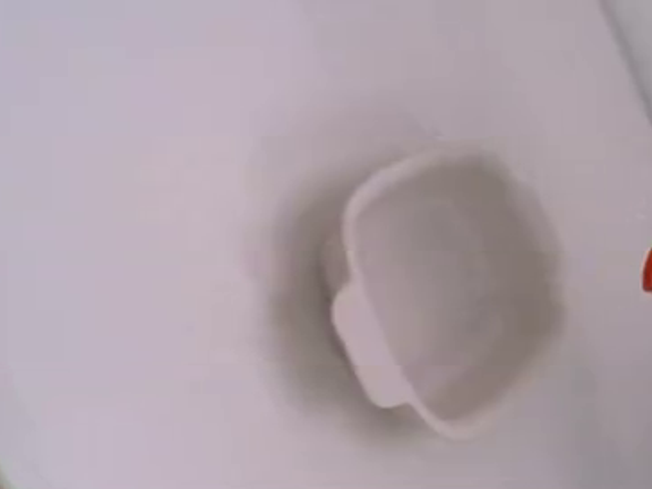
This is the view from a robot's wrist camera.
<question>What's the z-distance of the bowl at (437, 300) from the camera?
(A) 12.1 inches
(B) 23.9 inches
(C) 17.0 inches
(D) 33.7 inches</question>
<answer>C</answer>
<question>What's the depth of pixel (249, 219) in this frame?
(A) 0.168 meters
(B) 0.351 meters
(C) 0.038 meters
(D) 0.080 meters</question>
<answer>B</answer>
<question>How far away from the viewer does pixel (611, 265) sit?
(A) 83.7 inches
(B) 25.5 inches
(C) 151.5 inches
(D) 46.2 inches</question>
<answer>B</answer>
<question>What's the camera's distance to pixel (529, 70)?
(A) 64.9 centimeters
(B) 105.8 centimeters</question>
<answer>A</answer>
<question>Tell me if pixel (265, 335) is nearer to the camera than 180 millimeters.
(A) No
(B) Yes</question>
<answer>A</answer>
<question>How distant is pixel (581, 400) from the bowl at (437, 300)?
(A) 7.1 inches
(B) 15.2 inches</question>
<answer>A</answer>
